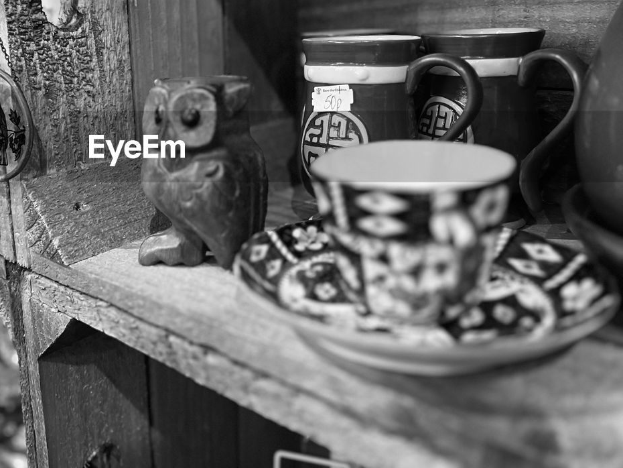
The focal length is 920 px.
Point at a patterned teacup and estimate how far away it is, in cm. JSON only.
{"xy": [414, 222], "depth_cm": 41.1}
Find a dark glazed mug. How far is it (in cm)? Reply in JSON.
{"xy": [369, 91], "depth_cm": 54.7}
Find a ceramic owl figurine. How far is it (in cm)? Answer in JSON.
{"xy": [205, 170], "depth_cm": 50.8}
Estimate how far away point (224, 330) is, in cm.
47.0
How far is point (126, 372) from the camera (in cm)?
63.7
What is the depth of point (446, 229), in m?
0.410
